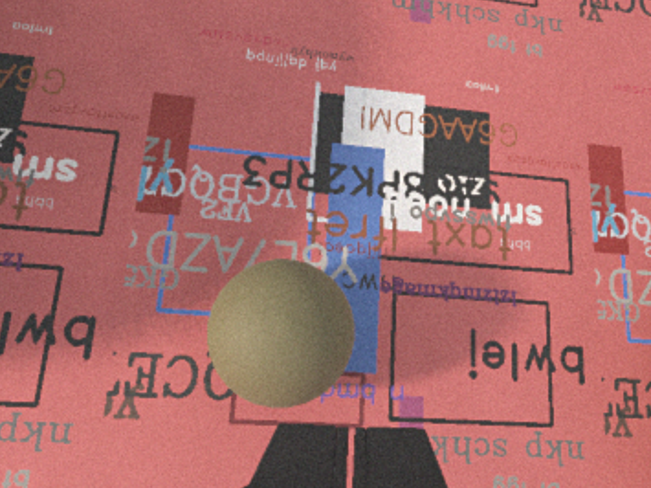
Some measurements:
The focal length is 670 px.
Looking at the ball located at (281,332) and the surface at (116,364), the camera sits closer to the ball located at (281,332).
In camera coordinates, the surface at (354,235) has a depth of 21.7 centimetres.
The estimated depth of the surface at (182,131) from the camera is 21.7 centimetres.
